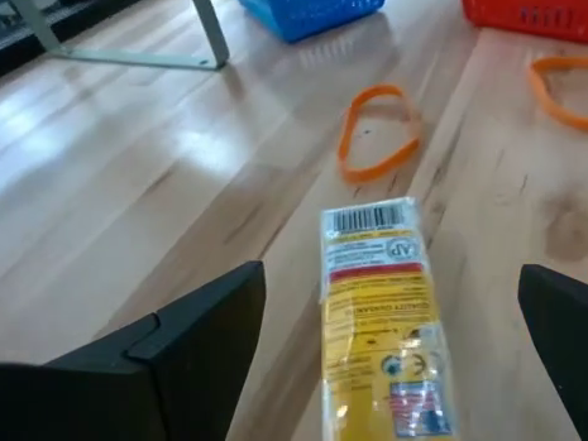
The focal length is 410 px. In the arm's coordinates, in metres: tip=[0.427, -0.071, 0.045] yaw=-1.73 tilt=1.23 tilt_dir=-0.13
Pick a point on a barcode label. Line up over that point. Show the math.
Barcode label: at (369, 217)
Spot straight below the gripper: (392, 321)
Offset right in the image ~ -0.005 m
Offset up in the image ~ 0.043 m
Image right, in the arm's axes = (cos(yaw), sin(yaw)) = (cos(-1.73), sin(-1.73)) = (-0.159, -0.987)
Image up, in the arm's axes = (-sin(yaw), cos(yaw)) = (0.987, -0.159)
Move = offset right * image right + offset up * image up = -0.005 * (-0.159, -0.987) + 0.043 * (0.987, -0.159) = (0.043, -0.002) m
New position = tip + move = (0.427, -0.071) + (0.043, -0.002) = (0.470, -0.073) m
Length of the move = sqrt(0.043**2 + (-0.002)**2) = 0.043 m
Lined up before the move (within 0.02 m)? 0.043 >= 0.02, so no
